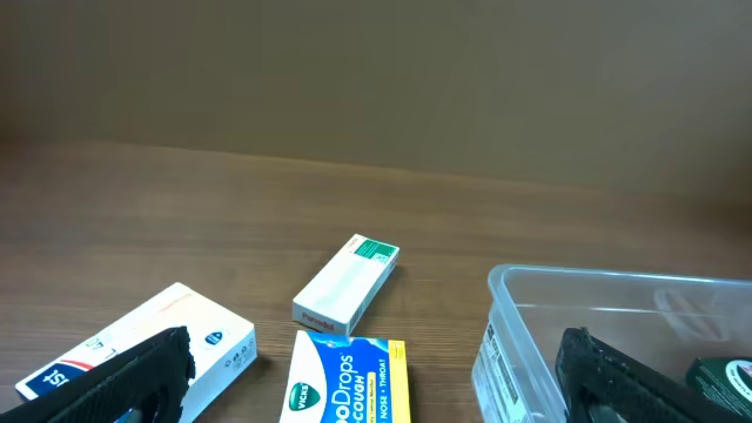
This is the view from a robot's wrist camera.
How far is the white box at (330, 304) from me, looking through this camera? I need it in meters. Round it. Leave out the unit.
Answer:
0.31
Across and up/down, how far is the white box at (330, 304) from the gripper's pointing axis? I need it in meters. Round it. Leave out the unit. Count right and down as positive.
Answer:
(-0.04, 0.13)
